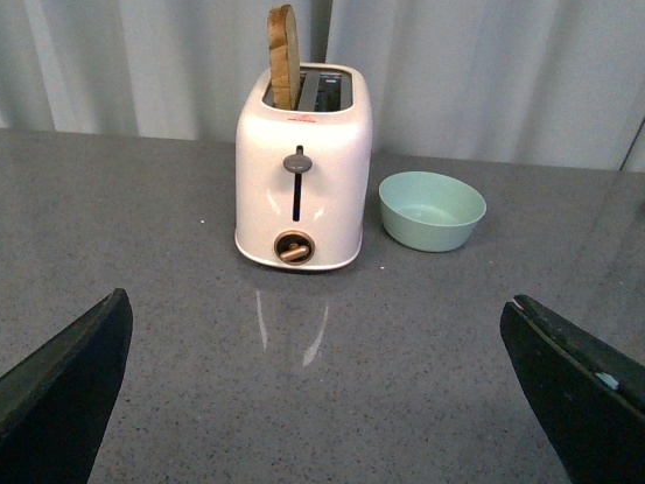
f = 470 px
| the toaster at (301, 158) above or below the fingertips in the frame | above |
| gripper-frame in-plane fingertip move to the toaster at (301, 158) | right: 1.7 centimetres, then down: 8.7 centimetres |
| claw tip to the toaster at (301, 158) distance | 29.5 centimetres |
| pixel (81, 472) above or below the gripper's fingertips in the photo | below |
